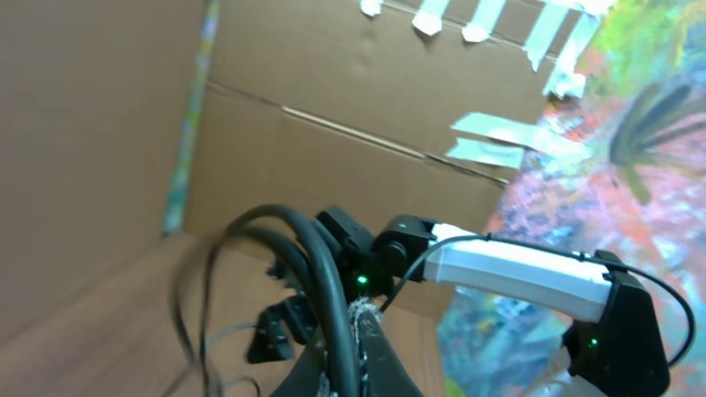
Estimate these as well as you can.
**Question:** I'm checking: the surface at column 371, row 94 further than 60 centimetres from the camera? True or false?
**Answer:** True

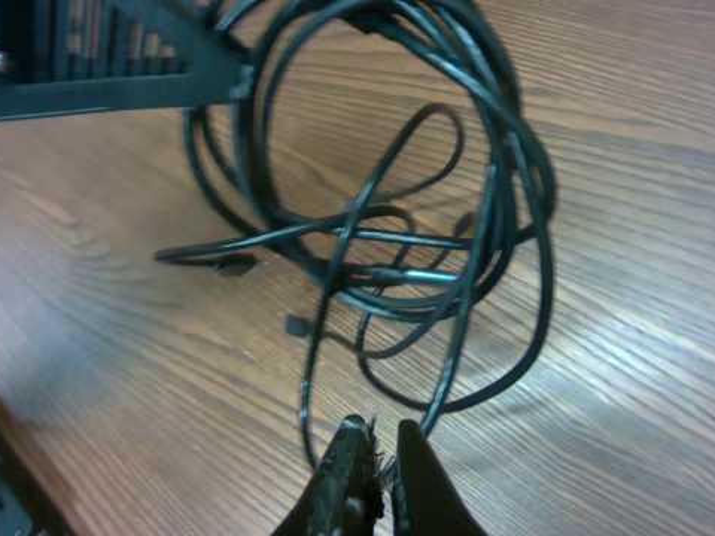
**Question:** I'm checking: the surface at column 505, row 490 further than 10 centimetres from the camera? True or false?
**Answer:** True

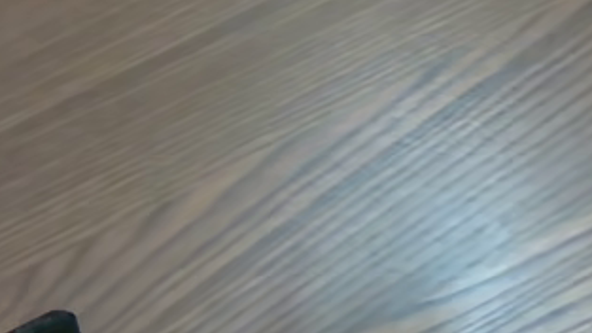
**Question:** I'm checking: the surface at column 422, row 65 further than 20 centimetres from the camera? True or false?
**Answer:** True

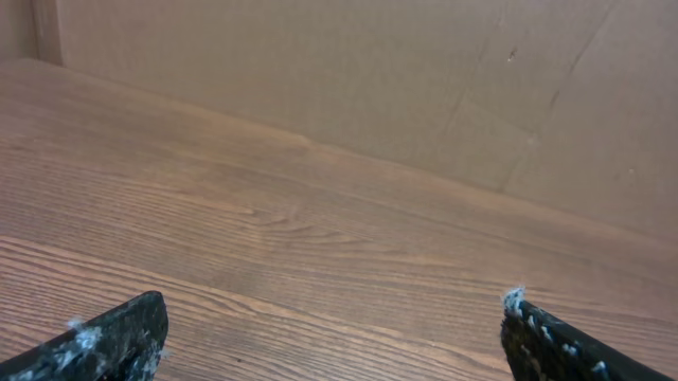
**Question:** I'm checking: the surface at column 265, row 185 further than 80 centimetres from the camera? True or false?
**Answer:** False

